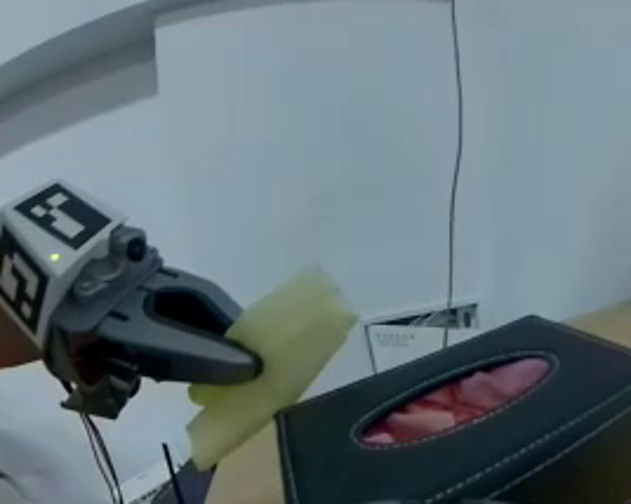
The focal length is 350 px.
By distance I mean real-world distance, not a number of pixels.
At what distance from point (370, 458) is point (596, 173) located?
59.0 cm

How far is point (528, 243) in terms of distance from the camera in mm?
722

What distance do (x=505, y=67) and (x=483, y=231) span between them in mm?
397

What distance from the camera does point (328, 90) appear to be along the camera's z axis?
78.6cm

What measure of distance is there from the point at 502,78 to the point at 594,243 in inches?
18.20

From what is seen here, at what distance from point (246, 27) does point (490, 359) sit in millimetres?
855

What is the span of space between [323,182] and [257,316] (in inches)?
23.75

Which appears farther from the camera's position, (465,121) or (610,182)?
(465,121)

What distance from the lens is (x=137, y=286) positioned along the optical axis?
0.858 ft

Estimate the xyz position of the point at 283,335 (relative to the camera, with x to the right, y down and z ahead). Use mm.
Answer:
(-21, 52, 226)

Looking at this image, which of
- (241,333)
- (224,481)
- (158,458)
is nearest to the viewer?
(241,333)

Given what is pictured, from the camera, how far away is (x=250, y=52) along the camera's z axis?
2.565ft

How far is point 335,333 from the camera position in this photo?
0.22 meters

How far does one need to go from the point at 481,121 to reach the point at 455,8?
0.28 metres

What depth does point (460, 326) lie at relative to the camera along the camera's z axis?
0.83 metres

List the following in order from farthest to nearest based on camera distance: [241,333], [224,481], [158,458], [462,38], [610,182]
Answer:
[158,458]
[462,38]
[610,182]
[224,481]
[241,333]

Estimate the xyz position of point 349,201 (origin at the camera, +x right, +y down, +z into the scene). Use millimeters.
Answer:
(73, -114, 808)

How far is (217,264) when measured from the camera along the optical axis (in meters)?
0.83

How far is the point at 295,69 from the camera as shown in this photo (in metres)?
0.78

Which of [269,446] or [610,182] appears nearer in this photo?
[269,446]

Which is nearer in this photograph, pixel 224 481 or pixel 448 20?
pixel 224 481

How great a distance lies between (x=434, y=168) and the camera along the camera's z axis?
794 millimetres

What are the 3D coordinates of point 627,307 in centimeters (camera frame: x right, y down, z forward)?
(43.3, 6.2, 36.8)
